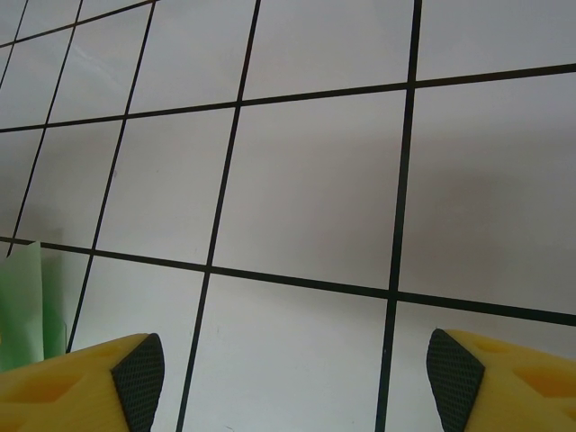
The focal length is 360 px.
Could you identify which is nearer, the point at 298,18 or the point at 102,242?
the point at 298,18

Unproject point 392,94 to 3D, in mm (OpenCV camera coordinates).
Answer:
(52, -62, 174)

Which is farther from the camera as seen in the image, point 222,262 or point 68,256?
point 68,256

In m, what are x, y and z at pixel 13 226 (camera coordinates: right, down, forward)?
(-0.225, 0.005, 0.289)

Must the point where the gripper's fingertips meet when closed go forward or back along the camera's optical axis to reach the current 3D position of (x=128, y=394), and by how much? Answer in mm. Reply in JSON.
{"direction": "back", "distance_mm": 17}

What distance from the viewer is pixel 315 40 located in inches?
7.92

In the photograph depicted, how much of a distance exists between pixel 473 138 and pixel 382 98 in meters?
0.048

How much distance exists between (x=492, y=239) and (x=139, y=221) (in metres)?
0.197

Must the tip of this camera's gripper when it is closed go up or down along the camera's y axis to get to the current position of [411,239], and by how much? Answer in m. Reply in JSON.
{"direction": "up", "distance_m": 0.026}

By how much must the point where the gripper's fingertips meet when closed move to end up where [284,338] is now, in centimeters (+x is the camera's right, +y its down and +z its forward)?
(-0.3, 2.2, 7.6)

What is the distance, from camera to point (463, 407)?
0.248 ft

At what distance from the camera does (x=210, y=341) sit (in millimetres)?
186

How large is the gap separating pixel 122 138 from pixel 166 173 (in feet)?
0.186

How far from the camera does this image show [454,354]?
7.9 cm

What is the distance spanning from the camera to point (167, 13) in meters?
0.265

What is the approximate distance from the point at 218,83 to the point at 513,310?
200 mm

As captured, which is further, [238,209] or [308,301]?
[238,209]

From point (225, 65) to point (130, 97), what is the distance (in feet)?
0.277

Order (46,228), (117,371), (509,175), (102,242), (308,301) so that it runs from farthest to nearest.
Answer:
(46,228)
(102,242)
(308,301)
(509,175)
(117,371)

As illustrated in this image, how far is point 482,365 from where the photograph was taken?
0.069 m

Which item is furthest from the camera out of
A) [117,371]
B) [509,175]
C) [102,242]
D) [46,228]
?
[46,228]

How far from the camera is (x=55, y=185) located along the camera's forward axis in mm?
277

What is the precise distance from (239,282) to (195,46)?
0.548 feet

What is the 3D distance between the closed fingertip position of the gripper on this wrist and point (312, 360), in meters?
0.075

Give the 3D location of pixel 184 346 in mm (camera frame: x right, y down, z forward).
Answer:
(-56, 69, 193)

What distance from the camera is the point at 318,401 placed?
0.156 metres

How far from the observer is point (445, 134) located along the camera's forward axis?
0.521ft
